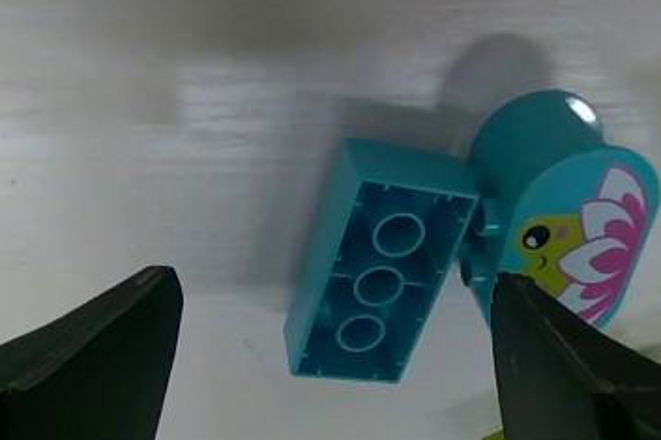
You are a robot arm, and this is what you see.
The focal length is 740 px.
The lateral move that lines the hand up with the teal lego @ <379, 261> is 0.5 inches to the right.
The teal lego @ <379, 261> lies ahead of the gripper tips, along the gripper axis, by 0.9 inches.
